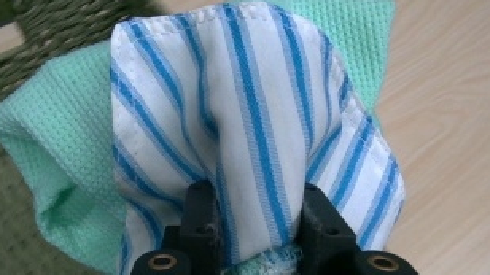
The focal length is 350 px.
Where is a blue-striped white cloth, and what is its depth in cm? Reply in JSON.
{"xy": [241, 115], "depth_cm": 8.5}
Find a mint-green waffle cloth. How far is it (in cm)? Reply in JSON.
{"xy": [48, 123], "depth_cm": 10.9}
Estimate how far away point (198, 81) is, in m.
0.095
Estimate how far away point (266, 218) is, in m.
0.085
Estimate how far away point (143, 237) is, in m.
0.116
